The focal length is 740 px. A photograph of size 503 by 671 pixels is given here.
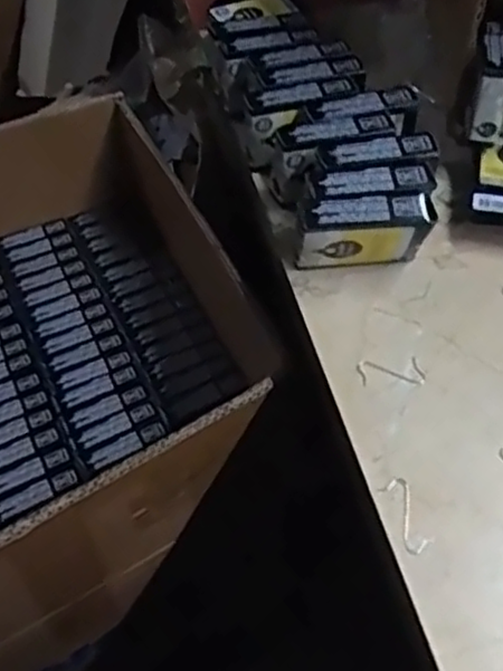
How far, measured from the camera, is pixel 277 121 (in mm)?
474

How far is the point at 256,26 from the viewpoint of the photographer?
0.522 metres

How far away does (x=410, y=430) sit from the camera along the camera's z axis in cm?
40.1

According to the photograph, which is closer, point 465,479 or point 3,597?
point 465,479

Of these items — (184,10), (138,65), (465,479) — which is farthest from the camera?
(138,65)

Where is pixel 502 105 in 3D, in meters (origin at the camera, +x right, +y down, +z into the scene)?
(0.157, -0.144, 0.462)

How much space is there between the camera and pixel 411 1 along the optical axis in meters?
0.630

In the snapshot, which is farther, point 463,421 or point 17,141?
point 17,141

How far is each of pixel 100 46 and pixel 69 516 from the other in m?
0.958

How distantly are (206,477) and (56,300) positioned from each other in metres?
0.245

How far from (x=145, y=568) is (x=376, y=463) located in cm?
25.8

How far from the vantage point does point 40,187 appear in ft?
2.238

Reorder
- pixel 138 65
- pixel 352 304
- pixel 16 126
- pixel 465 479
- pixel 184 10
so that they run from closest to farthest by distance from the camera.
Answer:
pixel 465 479 < pixel 352 304 < pixel 16 126 < pixel 184 10 < pixel 138 65

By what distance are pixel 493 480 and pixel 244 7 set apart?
0.400 meters

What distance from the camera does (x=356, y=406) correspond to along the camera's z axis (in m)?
0.407

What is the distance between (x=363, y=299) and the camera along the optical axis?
0.449m

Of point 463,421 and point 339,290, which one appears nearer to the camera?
point 463,421

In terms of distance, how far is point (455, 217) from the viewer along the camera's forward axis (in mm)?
481

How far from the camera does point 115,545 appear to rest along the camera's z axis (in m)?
0.507

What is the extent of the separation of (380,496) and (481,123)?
0.247 metres

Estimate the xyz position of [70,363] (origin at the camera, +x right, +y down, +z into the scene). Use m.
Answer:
(-0.152, 0.023, 0.626)

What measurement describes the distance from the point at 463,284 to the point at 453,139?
131 millimetres

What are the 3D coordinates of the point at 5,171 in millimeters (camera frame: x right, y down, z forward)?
(-223, -148, 651)
